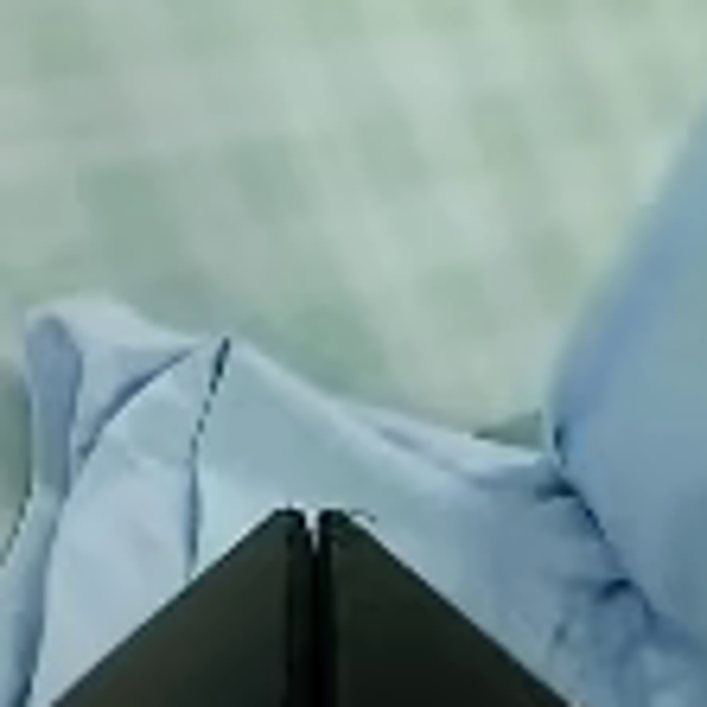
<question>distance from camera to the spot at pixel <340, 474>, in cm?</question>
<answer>62.1 cm</answer>
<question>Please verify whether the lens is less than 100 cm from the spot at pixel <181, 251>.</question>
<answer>yes</answer>
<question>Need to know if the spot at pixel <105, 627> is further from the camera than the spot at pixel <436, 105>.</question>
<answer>no</answer>
